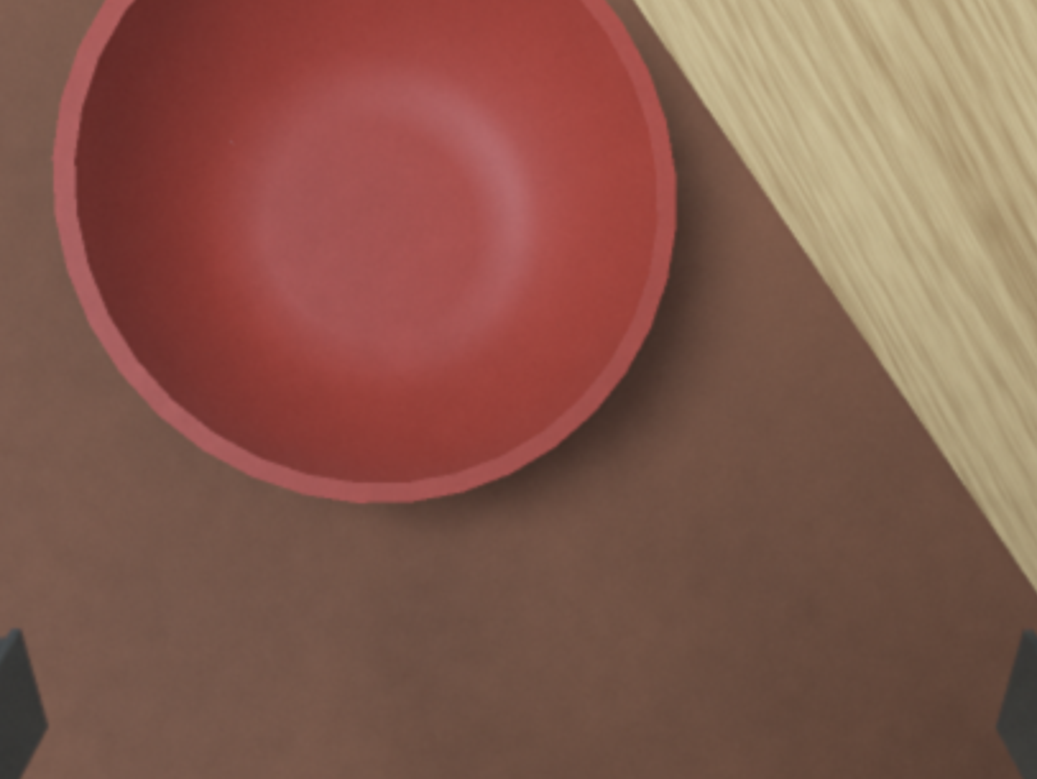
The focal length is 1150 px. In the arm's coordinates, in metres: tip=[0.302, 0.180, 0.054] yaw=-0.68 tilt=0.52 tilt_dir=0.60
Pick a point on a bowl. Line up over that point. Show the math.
Bowl: at (363, 187)
Where the gripper would land: (415, 574)
Error right in the picture ~ -0.009 m
Error up in the picture ~ 0.066 m
Picture right, in the arm's axes = (cos(yaw), sin(yaw)) = (cos(-0.68), sin(-0.68)) = (0.778, -0.629)
Picture up, in the arm's axes = (-sin(yaw), cos(yaw)) = (0.629, 0.778)
Move = error right * picture right + error up * picture up = -0.009 * (0.778, -0.629) + 0.066 * (0.629, 0.778) = (0.035, 0.057) m
New position = tip + move = (0.302, 0.180) + (0.035, 0.057) = (0.337, 0.237) m
Length of the move = sqrt(0.035**2 + 0.057**2) = 0.067 m
Lined up to begin with (within 0.02 m)? 0.067 >= 0.02, so no
